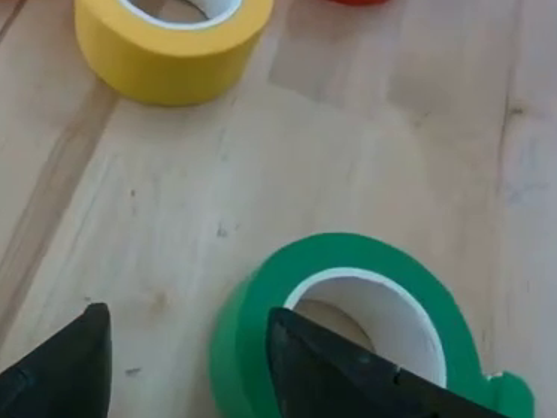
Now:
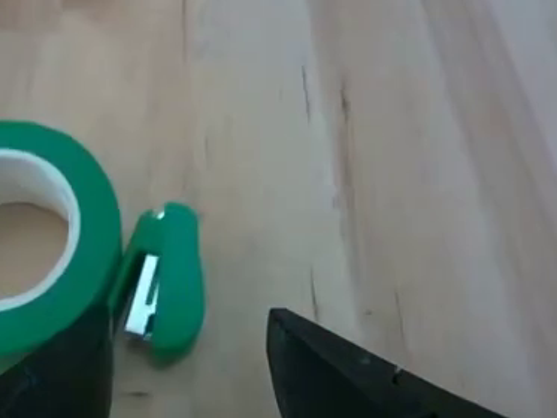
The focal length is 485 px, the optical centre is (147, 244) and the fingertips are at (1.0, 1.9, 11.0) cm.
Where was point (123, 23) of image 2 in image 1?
[441, 138]
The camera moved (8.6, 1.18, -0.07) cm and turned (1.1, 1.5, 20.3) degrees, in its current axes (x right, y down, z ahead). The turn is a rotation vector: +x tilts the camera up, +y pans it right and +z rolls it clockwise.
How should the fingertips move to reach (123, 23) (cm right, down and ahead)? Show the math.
Match in image 1: (441, 138)
Lens distortion: small
Corrected for the turn = (441, 138) rotated by (-1.1, -1.5, -20.3) degrees = (371, 58)
Disparity in x = 371 − 123 = 248 px
Pixels from centre = 371 − 147 = 224 px
Depth = (focal length × move right − pixels from centre × move ahead) ÷ disparity = (485 × 8.6 − 224 × (-0.07)) ÷ 248 = (4171 − (-15.68)) ÷ 248 = 4186.68 ÷ 248 = 16.9 cm
Right of the camera = (x − centre x) × depth ÷ focal length = (123 − 147) × 16.9 ÷ 485 = -0.8 cm
Down from the camera = (y − centre y) × depth ÷ focal length = (23 − 244) × 16.9 ÷ 485 = -7.7 cm
Offset = (right, down, depth) − fingertips = (-0.8, -7.7, 16.9) − (1.0, 1.9, 11.0) = (-1.8, -9.6, 5.9) cm
Between the fingers? no
